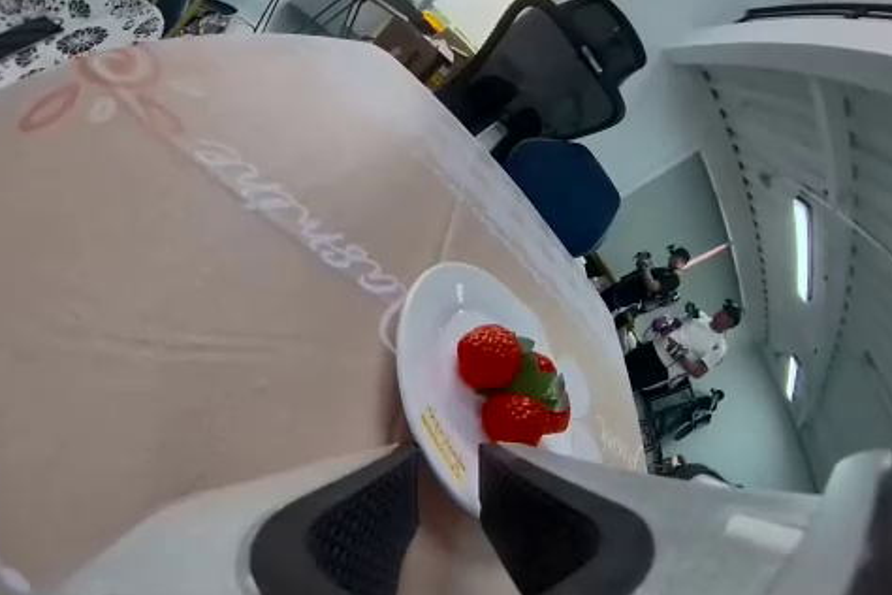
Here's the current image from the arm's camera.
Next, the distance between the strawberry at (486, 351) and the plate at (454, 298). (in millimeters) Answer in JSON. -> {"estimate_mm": 48}
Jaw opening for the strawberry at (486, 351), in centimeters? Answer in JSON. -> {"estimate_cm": 2.9}
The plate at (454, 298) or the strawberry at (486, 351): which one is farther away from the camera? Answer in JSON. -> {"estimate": "plate"}
